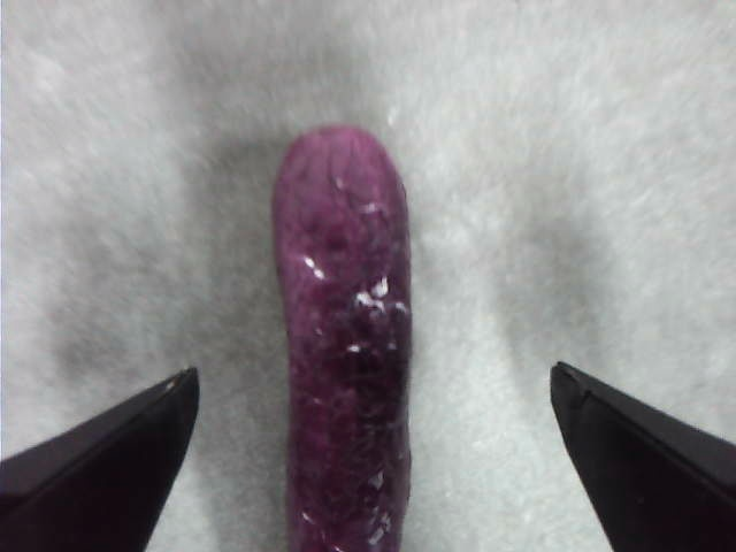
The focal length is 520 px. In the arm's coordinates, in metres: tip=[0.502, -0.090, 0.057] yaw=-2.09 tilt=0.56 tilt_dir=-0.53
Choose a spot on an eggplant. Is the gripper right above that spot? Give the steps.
Eggplant: at (346, 346)
Going straight down, the gripper lands at: (376, 382)
Offset right in the image ≈ -0.008 m
Offset up in the image ≈ 0.009 m
Image right, in the arm's axes = (cos(yaw), sin(yaw)) = (cos(-2.09), sin(-2.09)) = (-0.496, -0.868)
Image up, in the arm's axes = (-sin(yaw), cos(yaw)) = (0.868, -0.496)
Move = offset right × image right + offset up × image up = -0.008 × (-0.496, -0.868) + 0.009 × (0.868, -0.496) = (0.012, 0.002) m
New position = tip + move = (0.502, -0.090) + (0.012, 0.002) = (0.514, -0.088) m
Distance to move = √(0.012² + 0.002²) = 0.012 m
Lined up (within 0.02 m)? 0.012 < 0.02, so yes
